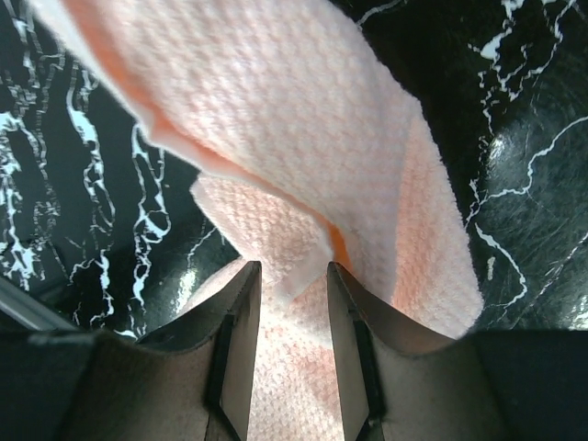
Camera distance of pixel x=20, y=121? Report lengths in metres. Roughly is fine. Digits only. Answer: 0.25
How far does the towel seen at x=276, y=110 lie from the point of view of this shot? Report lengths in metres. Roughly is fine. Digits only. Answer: 0.12
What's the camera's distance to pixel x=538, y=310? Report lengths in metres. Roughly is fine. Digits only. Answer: 0.16
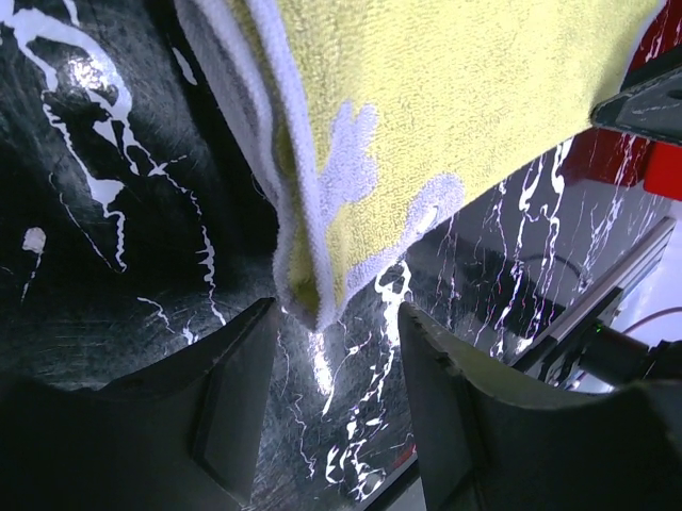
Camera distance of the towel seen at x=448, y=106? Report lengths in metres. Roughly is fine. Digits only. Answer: 0.16
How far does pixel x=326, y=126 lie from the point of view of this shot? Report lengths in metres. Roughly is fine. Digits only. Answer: 0.11
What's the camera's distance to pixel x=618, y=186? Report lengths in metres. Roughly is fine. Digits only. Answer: 0.40
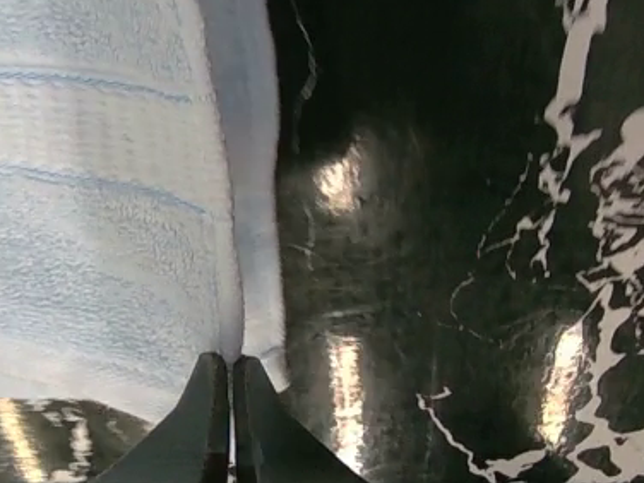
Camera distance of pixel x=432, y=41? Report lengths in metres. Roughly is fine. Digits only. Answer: 0.16
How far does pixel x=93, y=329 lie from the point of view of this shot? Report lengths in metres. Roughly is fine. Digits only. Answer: 0.19
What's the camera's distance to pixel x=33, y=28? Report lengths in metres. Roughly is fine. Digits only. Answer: 0.15
